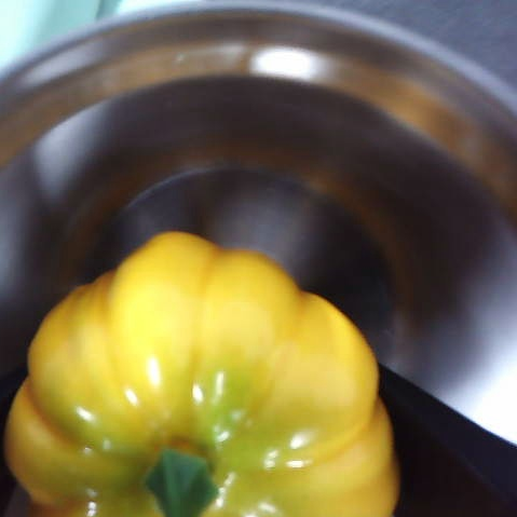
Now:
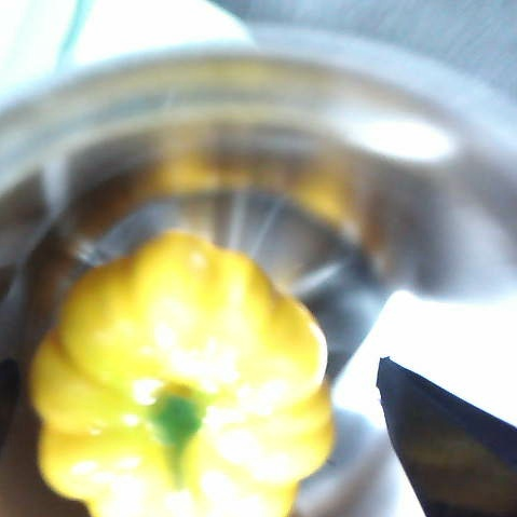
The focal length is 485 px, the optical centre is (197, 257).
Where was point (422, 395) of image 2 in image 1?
on the gripper
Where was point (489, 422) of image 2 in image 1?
on the gripper
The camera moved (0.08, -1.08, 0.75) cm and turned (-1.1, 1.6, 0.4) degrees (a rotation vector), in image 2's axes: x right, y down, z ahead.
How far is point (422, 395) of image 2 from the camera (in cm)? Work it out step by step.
Match in image 1: it moves with the camera, so can't triangulate
Depth by eye: about 9.9 cm
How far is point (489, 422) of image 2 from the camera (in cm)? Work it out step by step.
Match in image 1: it moves with the camera, so can't triangulate
Depth by eye: about 8.7 cm
